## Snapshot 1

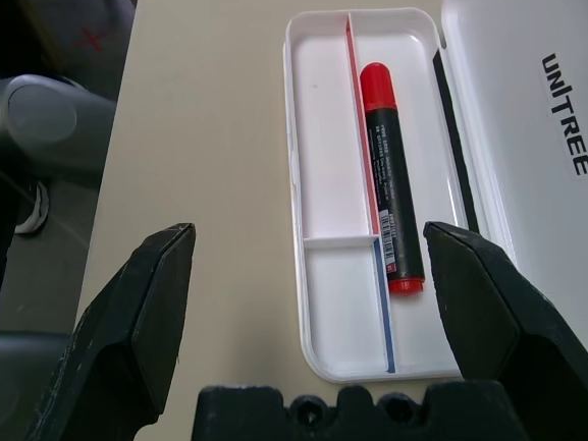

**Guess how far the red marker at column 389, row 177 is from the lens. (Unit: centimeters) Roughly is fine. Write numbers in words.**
Nineteen centimetres.

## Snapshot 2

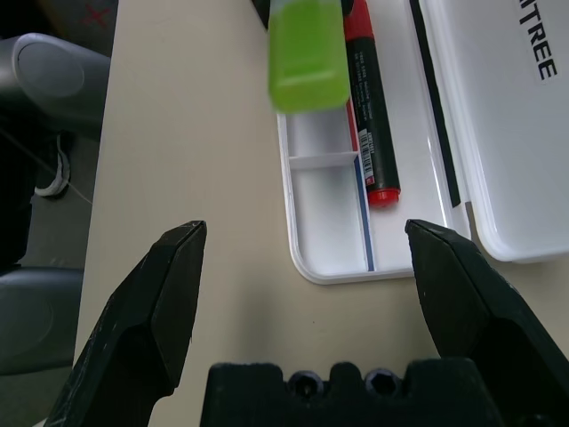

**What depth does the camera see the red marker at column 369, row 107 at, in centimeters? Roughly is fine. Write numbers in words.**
Eighteen centimetres.

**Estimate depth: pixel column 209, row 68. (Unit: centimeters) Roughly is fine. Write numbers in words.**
Twenty-one centimetres.

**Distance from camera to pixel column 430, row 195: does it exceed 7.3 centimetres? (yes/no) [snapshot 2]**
Yes.

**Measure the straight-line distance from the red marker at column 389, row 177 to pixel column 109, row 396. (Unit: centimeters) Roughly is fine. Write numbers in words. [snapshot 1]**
Fifteen centimetres.

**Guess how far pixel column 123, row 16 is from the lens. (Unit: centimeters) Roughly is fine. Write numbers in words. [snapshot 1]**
One hundred nineteen centimetres.

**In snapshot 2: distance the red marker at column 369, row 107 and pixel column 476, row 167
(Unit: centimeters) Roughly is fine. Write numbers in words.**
Six centimetres.

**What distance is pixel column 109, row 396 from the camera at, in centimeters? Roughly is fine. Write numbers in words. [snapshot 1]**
Seven centimetres.

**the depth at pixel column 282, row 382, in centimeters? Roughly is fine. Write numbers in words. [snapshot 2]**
Six centimetres.

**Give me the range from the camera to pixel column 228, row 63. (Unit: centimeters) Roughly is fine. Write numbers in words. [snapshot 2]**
Twenty-one centimetres.

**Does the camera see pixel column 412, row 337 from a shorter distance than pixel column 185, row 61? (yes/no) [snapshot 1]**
Yes.

